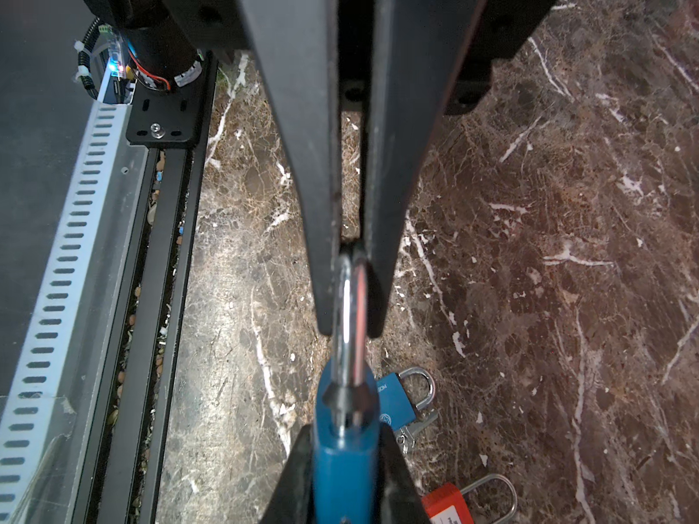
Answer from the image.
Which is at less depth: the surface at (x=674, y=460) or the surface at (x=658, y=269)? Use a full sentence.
From the camera's viewpoint, the closer of the surface at (x=674, y=460) and the surface at (x=658, y=269) is the surface at (x=674, y=460).
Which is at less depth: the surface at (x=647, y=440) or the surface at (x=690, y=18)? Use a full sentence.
From the camera's viewpoint, the closer of the surface at (x=647, y=440) and the surface at (x=690, y=18) is the surface at (x=647, y=440).
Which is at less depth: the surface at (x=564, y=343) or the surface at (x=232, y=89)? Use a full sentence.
From the camera's viewpoint, the closer of the surface at (x=564, y=343) and the surface at (x=232, y=89) is the surface at (x=564, y=343).
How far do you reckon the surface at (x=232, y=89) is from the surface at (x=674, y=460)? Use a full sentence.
As the crow flies, the surface at (x=232, y=89) to the surface at (x=674, y=460) is 53.7cm.
